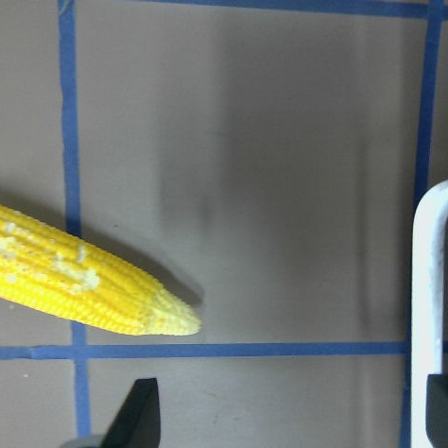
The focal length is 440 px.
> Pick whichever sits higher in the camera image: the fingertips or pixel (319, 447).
the fingertips
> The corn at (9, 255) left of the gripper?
yep
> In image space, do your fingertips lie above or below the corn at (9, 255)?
below
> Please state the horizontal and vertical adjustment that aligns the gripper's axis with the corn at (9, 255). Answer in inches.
left 6.0in and up 1.2in
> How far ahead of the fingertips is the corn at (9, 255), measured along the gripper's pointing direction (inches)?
about 3.7in
